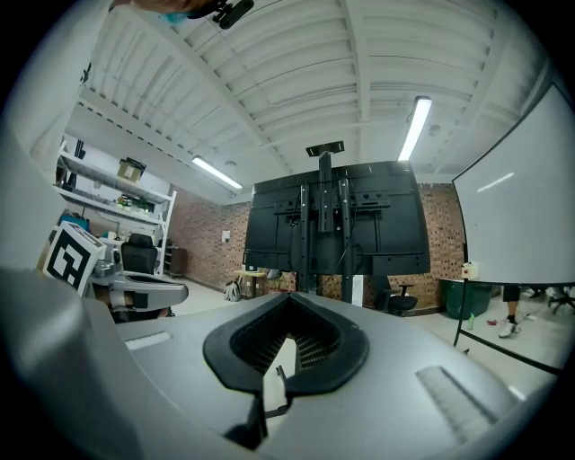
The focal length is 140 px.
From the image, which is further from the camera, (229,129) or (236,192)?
(236,192)

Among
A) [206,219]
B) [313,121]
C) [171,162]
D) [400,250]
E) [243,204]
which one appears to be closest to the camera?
[400,250]

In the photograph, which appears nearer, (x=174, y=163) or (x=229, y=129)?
(x=229, y=129)

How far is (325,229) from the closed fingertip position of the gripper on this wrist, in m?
0.601

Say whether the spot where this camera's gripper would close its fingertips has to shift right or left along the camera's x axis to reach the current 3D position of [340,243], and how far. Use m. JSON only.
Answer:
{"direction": "right", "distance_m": 0.277}

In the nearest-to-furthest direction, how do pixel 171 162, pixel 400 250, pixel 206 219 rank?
pixel 400 250, pixel 171 162, pixel 206 219

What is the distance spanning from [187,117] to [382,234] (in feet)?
8.818

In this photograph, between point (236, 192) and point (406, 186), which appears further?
point (236, 192)

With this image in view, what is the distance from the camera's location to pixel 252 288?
2511 millimetres

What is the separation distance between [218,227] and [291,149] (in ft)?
9.661

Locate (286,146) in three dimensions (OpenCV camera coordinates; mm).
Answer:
(-55, -1389, 2145)

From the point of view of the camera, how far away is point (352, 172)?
78.4cm

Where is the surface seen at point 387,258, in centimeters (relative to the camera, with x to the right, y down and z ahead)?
(48.2, 15.3, 57.1)

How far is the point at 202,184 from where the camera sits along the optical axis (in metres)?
2.992

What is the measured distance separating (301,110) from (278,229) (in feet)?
5.422

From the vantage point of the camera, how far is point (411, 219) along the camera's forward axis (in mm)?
577

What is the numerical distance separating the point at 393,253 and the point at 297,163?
2483mm

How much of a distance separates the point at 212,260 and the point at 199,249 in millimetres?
834

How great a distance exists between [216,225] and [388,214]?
4170 millimetres

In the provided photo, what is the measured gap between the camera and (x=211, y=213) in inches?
156.81

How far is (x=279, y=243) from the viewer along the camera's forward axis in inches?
34.22

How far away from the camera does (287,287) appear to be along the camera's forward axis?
2.172 metres

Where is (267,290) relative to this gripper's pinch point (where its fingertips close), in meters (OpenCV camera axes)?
(-0.465, 1.309, 2.616)

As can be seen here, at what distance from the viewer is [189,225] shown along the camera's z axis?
4.410 meters

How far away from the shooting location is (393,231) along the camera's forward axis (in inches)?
23.94

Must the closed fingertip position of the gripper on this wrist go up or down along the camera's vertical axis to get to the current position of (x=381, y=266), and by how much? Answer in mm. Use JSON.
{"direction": "down", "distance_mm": 140}

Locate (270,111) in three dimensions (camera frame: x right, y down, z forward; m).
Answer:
(-0.247, -1.542, 1.483)
